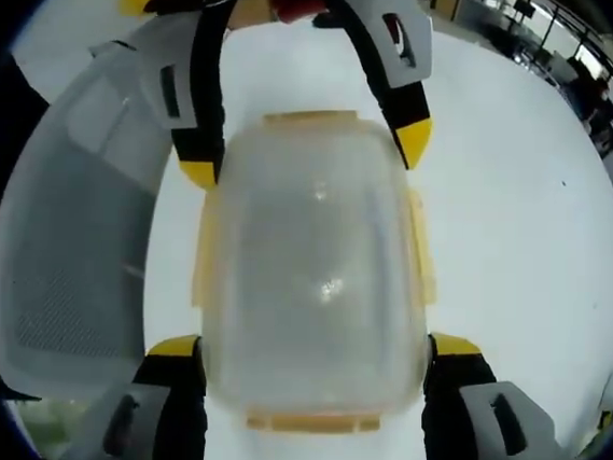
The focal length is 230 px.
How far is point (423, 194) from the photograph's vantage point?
0.187 meters

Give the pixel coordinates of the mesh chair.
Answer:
[72, 234]

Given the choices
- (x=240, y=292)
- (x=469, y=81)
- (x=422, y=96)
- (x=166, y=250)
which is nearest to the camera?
(x=422, y=96)

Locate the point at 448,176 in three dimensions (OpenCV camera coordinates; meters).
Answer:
(0.142, -0.054, 0.193)

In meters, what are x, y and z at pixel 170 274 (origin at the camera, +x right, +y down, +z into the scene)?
(-0.121, 0.039, 0.175)

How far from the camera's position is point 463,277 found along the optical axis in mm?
158

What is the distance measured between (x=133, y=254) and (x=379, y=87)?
0.855 feet

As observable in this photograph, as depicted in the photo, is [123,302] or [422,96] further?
[123,302]

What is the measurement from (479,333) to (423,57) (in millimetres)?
204

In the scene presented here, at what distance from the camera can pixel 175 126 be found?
90 mm

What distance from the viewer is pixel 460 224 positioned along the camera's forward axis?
0.175 meters

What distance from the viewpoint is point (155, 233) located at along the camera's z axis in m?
0.188

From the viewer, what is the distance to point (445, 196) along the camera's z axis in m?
0.185

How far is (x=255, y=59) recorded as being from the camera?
0.950ft

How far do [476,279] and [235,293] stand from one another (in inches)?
7.66

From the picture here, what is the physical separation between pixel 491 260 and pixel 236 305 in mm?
219

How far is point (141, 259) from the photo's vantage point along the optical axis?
20.2 centimetres
